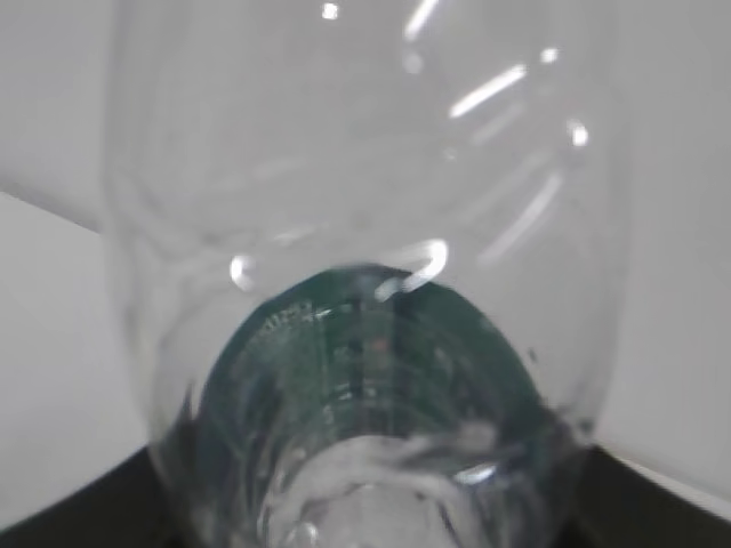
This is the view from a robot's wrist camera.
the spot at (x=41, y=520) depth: 6.3 centimetres
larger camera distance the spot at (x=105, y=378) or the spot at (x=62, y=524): The spot at (x=105, y=378)
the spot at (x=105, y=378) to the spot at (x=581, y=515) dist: 42.1 centimetres
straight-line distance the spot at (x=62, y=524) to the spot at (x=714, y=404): 51.6 centimetres
